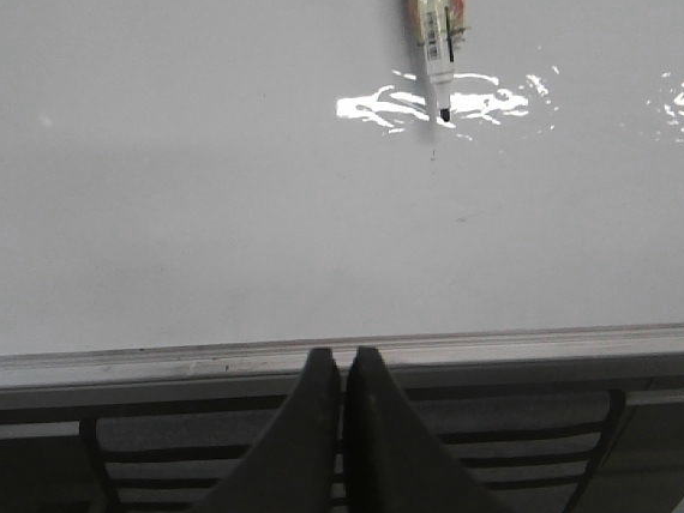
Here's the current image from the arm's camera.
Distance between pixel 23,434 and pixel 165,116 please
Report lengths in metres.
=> 0.261 m
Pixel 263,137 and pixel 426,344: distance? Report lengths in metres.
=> 0.153 m
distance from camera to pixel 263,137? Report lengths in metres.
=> 0.320 m
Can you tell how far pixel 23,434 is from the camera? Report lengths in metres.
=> 0.425 m
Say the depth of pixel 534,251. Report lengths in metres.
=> 0.346 m
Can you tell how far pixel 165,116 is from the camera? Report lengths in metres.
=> 0.314 m
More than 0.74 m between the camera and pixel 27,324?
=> nope
